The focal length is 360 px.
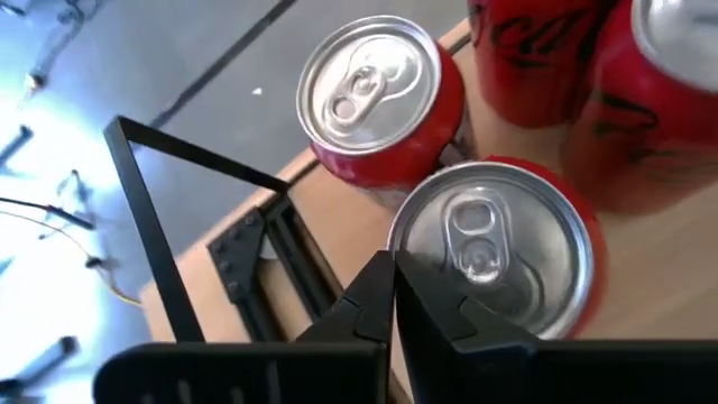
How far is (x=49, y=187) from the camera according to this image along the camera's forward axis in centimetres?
202.4

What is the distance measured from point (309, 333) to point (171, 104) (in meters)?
2.03

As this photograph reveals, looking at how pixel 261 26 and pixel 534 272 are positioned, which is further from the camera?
pixel 261 26

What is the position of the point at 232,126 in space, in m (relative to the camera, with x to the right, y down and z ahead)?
(-0.568, -0.349, 1.601)

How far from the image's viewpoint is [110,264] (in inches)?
67.17

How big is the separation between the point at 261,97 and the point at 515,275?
5.317 ft

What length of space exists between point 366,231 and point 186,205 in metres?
1.56

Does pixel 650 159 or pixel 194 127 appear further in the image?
pixel 194 127

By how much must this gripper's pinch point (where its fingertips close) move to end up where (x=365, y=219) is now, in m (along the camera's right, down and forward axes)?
(-0.008, -0.009, 0.138)

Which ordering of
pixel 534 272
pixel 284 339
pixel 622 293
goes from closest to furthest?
pixel 534 272, pixel 622 293, pixel 284 339

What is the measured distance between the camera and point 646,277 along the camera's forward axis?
0.601 feet

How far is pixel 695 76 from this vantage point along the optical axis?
0.09m

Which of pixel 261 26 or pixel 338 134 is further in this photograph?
pixel 261 26

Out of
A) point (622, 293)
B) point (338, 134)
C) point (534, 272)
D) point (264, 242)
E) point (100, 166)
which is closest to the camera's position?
point (534, 272)

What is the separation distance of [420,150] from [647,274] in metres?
0.15

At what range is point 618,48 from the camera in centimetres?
10.8

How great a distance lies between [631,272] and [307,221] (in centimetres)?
19.6

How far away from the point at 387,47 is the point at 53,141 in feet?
8.90

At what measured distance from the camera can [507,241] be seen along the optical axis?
0.10m

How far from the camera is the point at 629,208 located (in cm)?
17.5

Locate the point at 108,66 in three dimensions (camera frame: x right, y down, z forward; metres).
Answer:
(-1.457, -0.797, 2.069)

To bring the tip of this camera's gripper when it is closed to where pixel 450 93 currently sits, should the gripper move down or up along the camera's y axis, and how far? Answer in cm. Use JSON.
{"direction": "up", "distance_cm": 5.8}

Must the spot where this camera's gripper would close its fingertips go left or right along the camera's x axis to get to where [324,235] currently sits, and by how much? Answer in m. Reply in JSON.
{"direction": "left", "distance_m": 0.036}

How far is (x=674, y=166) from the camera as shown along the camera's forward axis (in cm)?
11.8

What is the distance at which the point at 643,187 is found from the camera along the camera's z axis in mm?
143

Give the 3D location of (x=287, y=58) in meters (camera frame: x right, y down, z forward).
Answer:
(-0.317, -0.630, 1.561)

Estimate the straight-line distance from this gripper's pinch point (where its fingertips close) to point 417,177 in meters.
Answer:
0.04
